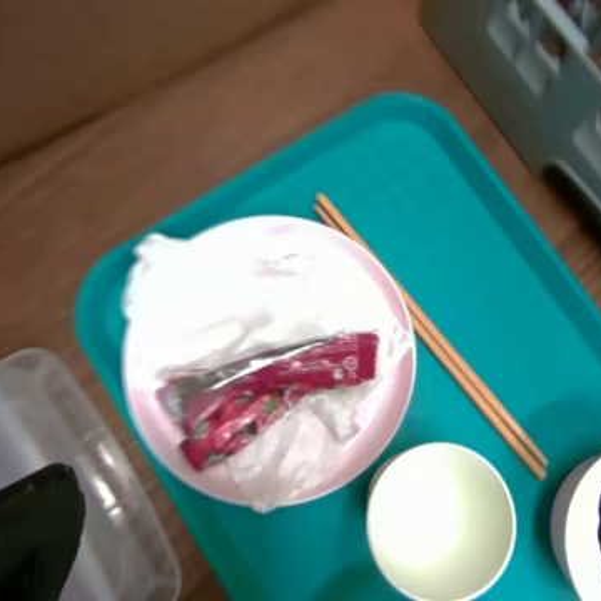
If this image were displayed mirrored, would the white bowl near x=439, y=501 show up on the left or right half?
a: right
b: left
Answer: b
If you faced the camera, which of your ears, right or left, would be nearer to the white bowl near x=439, y=501?
a: left
b: right
Answer: a
